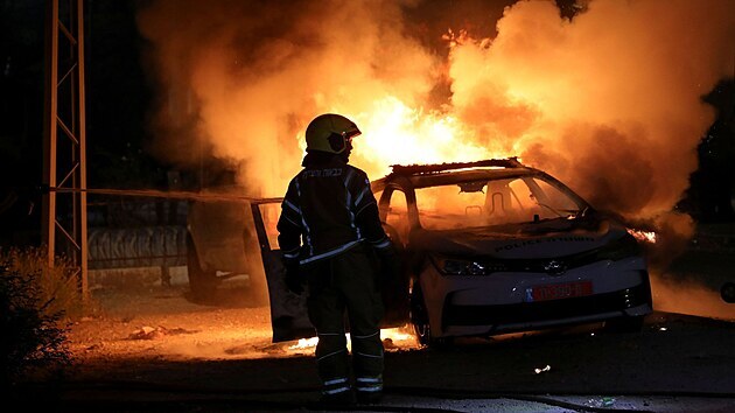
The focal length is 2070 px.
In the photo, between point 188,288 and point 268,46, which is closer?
point 268,46

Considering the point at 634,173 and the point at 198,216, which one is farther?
the point at 198,216

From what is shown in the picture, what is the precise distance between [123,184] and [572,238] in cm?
4036

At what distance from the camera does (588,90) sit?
1044 inches

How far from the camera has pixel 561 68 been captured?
86.6 ft

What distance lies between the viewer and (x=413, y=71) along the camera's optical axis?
93.1 ft

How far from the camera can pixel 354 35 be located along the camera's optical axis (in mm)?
29585

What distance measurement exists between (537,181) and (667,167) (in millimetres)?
8064

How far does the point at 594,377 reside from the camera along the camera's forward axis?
14.2 m

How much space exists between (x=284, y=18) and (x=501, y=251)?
47.1ft

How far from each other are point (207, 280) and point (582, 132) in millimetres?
9383

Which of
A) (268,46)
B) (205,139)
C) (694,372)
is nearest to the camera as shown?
(694,372)

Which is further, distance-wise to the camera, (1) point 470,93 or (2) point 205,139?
(2) point 205,139

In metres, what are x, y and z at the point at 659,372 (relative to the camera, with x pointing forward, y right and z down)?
(14.31, 2.02, 1.15)

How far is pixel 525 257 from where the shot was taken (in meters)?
16.3

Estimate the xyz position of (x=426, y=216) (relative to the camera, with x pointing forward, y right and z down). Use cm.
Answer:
(1858, 53, 9)

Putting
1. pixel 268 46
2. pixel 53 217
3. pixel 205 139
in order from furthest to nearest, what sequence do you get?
pixel 205 139, pixel 268 46, pixel 53 217

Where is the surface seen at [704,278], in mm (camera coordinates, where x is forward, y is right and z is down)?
(31176, 5075, 1082)

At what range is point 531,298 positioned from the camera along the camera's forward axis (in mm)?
16222

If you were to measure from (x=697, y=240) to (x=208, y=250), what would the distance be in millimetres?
14058

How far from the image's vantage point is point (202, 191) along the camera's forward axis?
108 feet

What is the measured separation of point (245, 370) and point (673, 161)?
12.3m

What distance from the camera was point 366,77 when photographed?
94.5 feet
